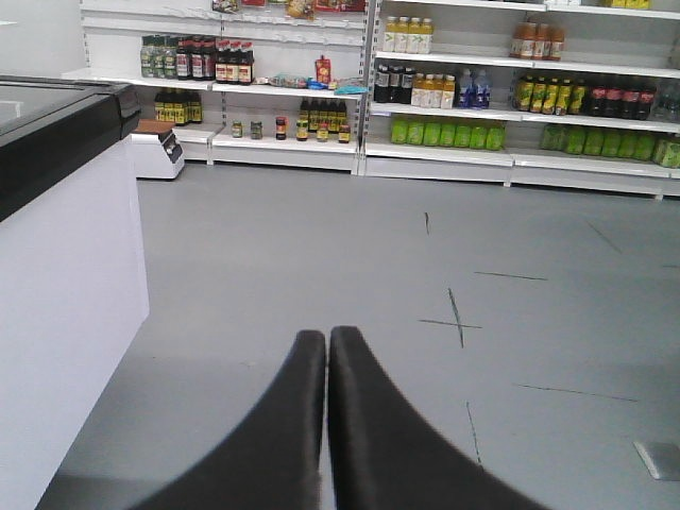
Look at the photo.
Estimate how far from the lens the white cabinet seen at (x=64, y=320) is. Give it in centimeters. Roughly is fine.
Roughly 82 cm.
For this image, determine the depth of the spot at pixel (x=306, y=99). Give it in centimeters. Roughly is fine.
Roughly 347 cm.
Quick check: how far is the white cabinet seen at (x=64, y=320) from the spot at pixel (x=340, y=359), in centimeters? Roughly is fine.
Roughly 83 cm.
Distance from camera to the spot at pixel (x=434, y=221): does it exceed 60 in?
Yes.
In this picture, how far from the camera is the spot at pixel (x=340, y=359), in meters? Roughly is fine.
Roughly 0.11 m.
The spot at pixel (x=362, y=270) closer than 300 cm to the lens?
Yes.
